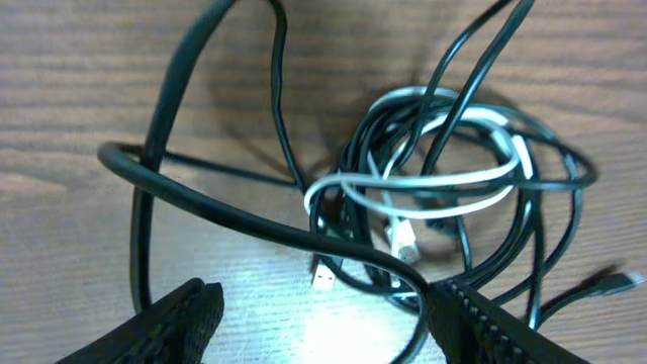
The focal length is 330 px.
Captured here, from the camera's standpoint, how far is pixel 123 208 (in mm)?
178

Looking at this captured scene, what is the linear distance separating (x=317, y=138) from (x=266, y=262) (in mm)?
76

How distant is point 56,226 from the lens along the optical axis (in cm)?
17.5

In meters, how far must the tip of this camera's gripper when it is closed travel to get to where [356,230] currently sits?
0.074

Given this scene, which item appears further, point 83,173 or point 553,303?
point 553,303

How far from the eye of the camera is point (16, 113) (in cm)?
17.2

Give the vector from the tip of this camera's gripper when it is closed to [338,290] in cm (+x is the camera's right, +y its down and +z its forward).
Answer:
(0.8, 2.9, 9.5)

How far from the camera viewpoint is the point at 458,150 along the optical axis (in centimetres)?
19.5

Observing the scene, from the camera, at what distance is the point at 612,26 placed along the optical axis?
0.669 feet

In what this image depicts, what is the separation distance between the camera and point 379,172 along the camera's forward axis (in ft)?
0.585

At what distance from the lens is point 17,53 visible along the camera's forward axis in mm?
171

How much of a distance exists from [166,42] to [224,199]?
0.091 meters

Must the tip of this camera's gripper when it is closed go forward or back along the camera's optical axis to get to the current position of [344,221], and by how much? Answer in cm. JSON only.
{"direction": "forward", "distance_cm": 7.9}

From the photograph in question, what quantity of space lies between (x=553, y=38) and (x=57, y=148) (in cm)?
29.4

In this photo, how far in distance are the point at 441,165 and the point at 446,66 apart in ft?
0.188

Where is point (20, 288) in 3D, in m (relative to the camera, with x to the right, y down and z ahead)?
(-0.163, 0.057, 0.174)

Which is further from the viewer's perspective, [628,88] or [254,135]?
[628,88]

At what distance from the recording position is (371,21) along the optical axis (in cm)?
18.9

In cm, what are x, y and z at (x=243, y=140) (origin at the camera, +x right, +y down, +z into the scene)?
(-4.6, -2.4, 18.3)

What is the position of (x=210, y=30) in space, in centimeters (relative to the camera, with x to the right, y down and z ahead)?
(-6.4, -8.3, 18.0)

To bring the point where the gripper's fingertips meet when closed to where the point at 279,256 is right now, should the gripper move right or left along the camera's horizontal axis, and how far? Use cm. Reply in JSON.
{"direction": "left", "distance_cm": 2.6}

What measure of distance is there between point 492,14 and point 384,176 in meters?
0.121

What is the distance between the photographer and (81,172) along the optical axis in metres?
0.175

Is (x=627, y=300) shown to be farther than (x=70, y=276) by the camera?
Yes

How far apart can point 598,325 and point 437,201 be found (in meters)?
0.140
